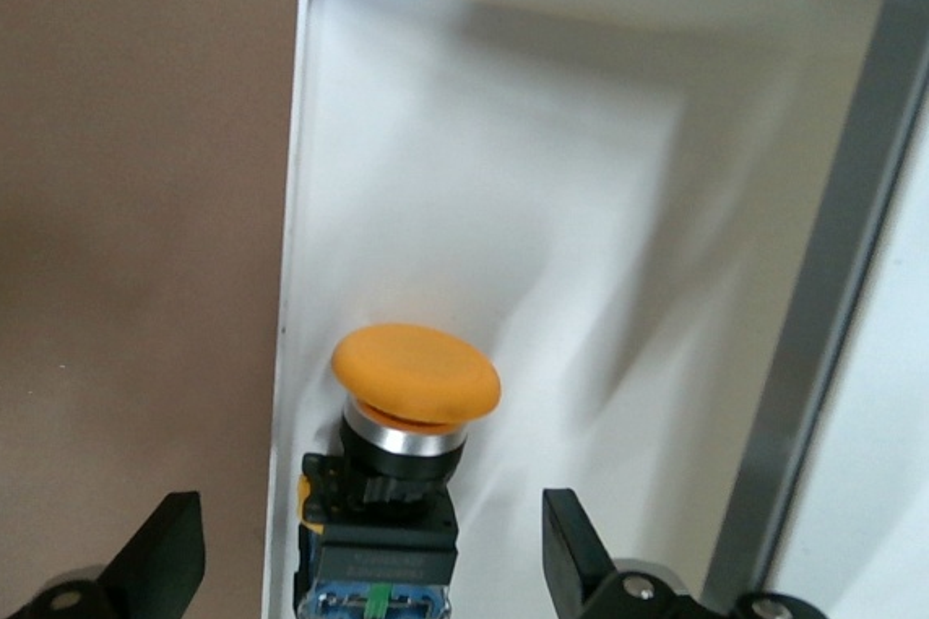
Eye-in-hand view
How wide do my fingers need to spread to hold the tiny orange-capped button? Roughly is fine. 4 centimetres
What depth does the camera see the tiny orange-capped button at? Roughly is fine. 13 centimetres
